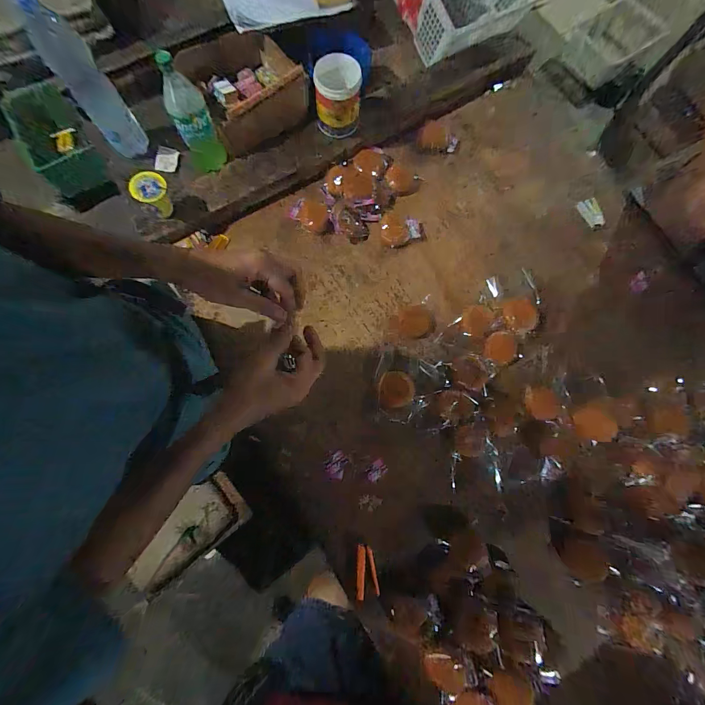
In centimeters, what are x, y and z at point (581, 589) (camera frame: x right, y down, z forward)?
(47.3, 49.0, 70.0)

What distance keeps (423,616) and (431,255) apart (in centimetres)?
81.7

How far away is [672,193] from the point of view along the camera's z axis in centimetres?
88.6

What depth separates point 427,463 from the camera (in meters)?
0.777

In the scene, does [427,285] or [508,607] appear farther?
[427,285]

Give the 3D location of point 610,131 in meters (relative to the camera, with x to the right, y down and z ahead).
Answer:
(0.728, -0.622, 0.955)

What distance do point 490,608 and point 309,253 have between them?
866 millimetres

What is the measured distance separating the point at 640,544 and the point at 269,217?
3.670ft

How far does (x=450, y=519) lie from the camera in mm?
742

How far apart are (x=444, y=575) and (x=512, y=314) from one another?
615mm

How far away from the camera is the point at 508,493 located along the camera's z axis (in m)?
0.746

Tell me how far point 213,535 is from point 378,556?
0.448 metres

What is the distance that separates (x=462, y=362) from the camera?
813mm

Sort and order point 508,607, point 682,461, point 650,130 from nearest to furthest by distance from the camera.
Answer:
point 508,607 < point 682,461 < point 650,130

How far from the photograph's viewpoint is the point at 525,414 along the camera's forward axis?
0.775m

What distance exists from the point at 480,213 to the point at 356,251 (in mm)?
378

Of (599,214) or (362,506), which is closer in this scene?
(362,506)

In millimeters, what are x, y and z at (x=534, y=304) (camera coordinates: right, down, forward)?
(459, -122, 853)

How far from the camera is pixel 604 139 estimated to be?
3.177 feet

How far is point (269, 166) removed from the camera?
86.9 cm

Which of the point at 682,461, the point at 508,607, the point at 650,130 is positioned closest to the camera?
the point at 508,607

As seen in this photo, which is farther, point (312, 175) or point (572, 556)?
point (312, 175)

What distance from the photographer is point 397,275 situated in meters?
0.875
